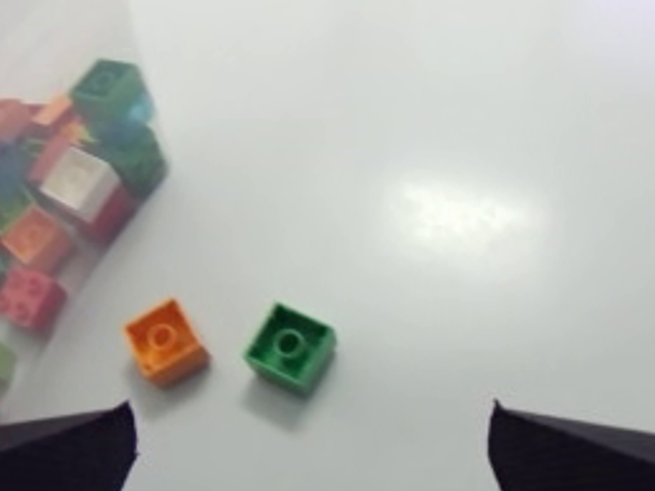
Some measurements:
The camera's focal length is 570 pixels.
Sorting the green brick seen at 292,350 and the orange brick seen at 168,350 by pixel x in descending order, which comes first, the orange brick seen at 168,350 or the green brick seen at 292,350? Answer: The green brick
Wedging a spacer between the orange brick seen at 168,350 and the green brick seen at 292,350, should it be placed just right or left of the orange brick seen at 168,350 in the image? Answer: Right
